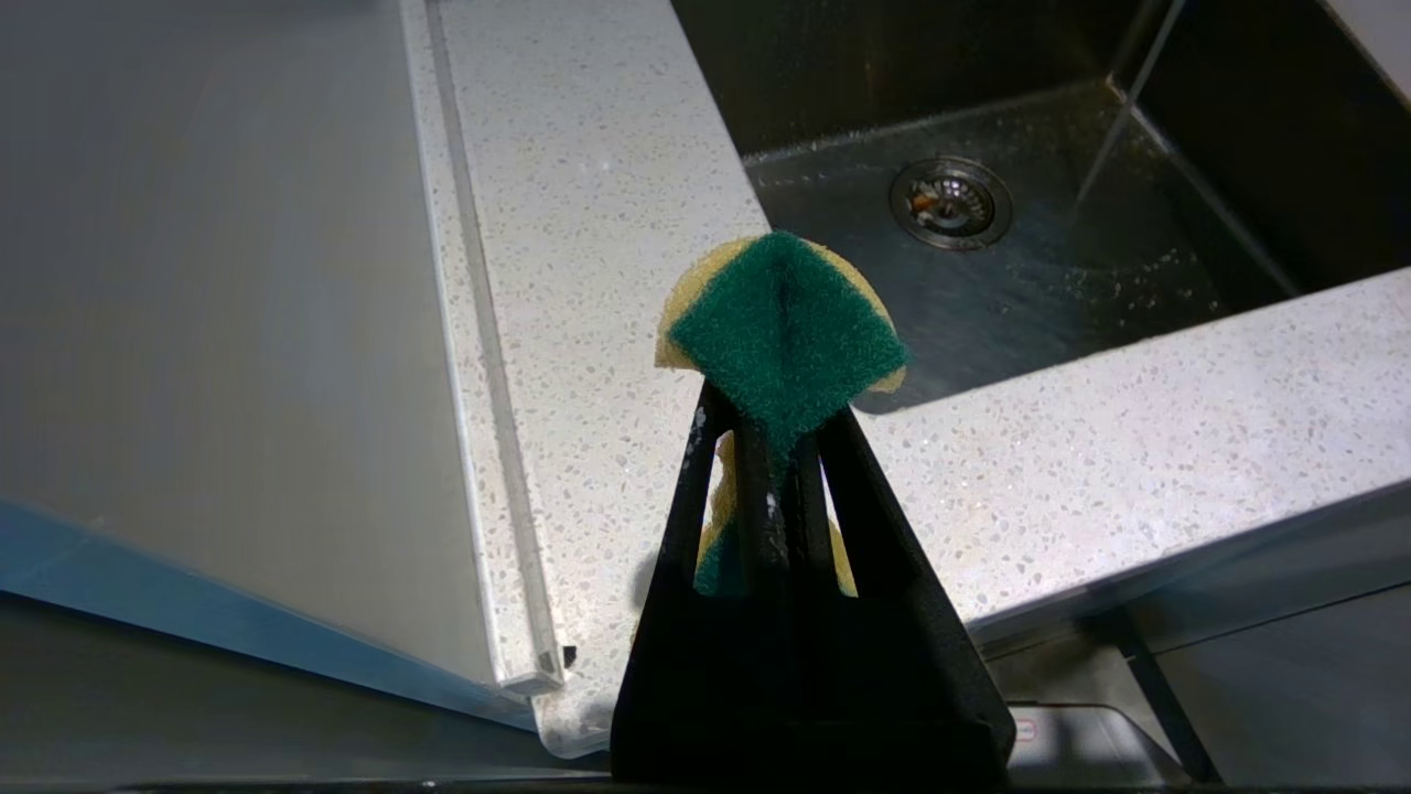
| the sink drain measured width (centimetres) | 12 |
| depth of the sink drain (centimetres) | 70 |
